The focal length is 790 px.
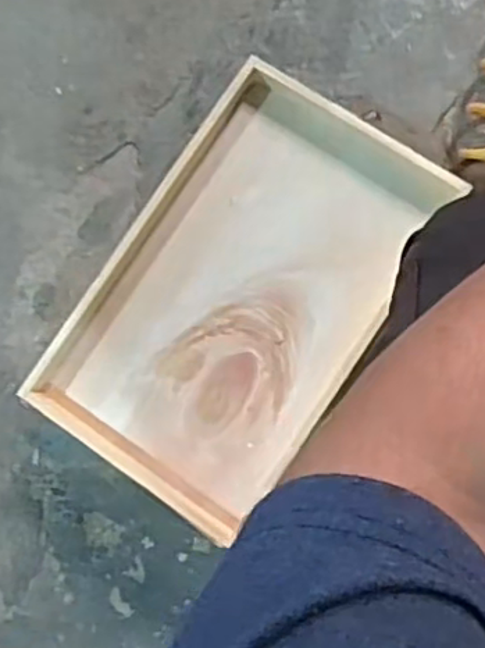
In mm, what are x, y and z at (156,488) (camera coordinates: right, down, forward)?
(-79, 150, 726)

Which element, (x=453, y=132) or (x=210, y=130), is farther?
(x=453, y=132)

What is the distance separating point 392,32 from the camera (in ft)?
2.851

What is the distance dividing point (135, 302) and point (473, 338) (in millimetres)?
527

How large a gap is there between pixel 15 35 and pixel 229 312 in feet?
1.466

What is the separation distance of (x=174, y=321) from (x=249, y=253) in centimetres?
9.6

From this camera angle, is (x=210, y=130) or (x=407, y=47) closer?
(x=210, y=130)

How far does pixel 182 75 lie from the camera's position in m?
0.905

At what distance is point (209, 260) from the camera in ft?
2.442

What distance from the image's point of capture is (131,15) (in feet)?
2.967

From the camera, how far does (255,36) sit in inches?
34.96

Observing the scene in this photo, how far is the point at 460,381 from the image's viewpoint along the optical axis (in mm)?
244

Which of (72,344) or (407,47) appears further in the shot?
(407,47)

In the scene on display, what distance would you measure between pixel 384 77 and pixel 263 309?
1.043ft

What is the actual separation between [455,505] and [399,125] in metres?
0.677

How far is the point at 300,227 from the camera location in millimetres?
737

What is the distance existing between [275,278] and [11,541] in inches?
16.58

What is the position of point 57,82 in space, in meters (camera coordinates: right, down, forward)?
(-0.217, -0.284, 0.910)

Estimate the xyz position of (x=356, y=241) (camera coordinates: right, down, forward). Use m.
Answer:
(0.106, -0.078, 0.728)

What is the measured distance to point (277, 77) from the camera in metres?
0.743

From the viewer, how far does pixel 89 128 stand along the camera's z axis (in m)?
0.916
